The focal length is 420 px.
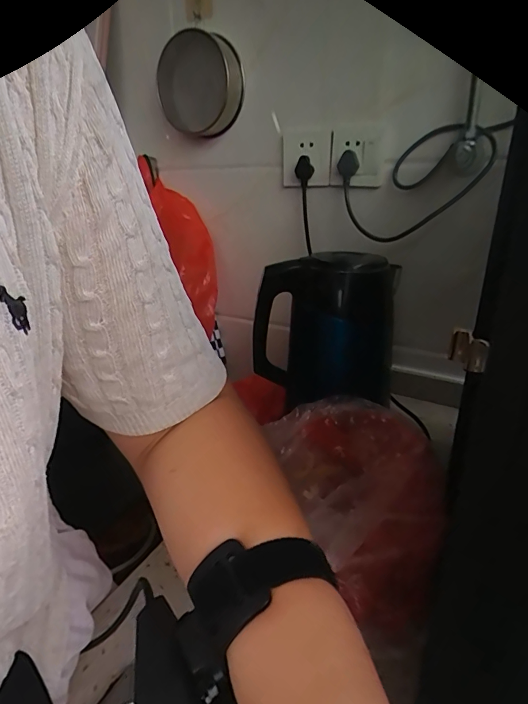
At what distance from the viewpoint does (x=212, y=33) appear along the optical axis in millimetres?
697

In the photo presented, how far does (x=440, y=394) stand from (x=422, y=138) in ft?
1.328

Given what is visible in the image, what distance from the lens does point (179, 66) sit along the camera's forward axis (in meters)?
0.755

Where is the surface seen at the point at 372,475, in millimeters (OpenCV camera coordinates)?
(93, 107, 366)

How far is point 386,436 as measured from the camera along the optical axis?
1.303ft

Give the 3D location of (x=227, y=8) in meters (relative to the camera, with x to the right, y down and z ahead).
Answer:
(-0.058, -0.546, 0.673)

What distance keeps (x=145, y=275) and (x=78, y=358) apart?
5.4 cm

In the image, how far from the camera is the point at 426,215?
25.01 inches

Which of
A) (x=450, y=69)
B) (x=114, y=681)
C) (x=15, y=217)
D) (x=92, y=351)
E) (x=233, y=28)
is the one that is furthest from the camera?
(x=233, y=28)

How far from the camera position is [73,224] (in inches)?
7.27

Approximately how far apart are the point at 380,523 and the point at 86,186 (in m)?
0.316

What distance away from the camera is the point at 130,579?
43.1cm

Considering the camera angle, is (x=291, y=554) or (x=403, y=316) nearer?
(x=291, y=554)

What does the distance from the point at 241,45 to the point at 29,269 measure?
69.5 centimetres

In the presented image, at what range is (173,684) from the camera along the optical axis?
0.588ft

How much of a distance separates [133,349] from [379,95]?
748mm

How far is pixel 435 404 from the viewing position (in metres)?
0.741

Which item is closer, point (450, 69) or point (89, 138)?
point (89, 138)

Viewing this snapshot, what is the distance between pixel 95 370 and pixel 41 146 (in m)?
0.106

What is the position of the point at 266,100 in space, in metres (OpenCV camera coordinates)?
(0.005, -0.415, 0.699)

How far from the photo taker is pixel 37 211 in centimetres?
16.6

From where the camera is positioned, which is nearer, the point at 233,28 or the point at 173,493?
the point at 173,493

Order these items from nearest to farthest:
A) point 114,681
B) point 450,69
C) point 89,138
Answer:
point 89,138
point 114,681
point 450,69
